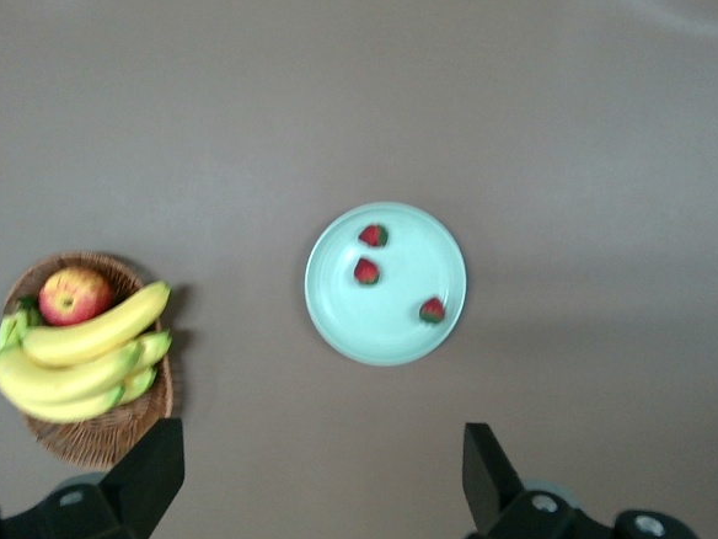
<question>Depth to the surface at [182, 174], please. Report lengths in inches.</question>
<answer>About 23.8 inches.</answer>
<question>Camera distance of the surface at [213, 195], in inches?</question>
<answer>About 23.9 inches.</answer>
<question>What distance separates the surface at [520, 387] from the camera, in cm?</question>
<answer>About 62.2 centimeters.</answer>
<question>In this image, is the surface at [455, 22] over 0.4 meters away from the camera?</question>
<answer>Yes.</answer>
